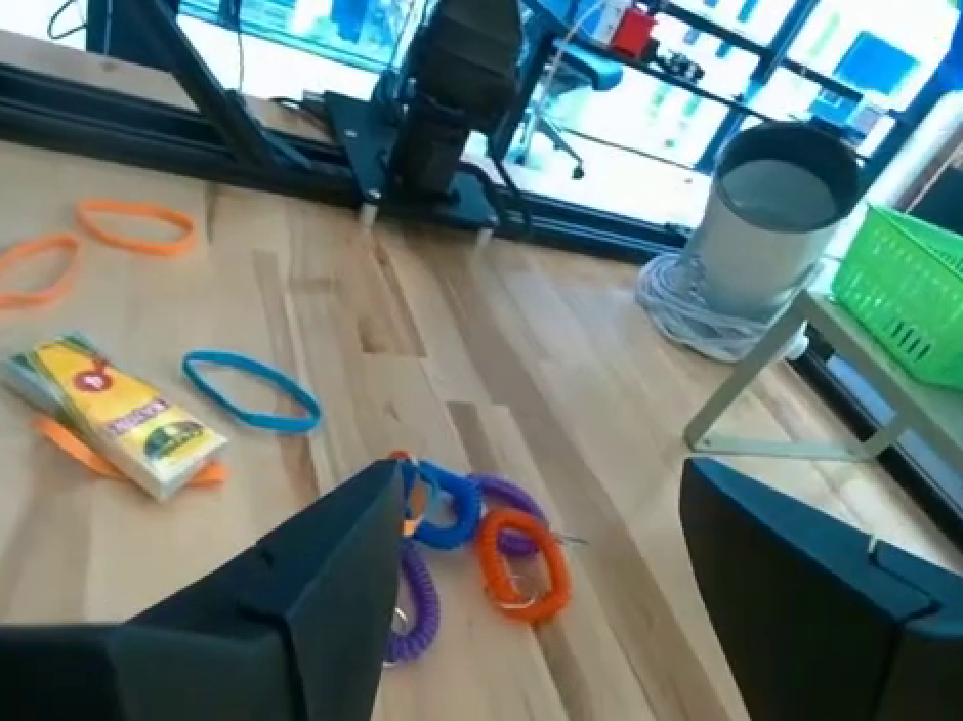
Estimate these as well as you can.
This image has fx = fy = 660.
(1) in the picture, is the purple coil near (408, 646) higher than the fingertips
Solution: No
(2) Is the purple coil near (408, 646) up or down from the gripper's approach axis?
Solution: Down
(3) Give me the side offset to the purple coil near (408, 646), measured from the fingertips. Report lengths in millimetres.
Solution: Left by 46mm
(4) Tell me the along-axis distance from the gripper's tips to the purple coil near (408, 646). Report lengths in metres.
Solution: Roughly 0.118m
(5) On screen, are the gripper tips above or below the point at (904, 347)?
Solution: Below
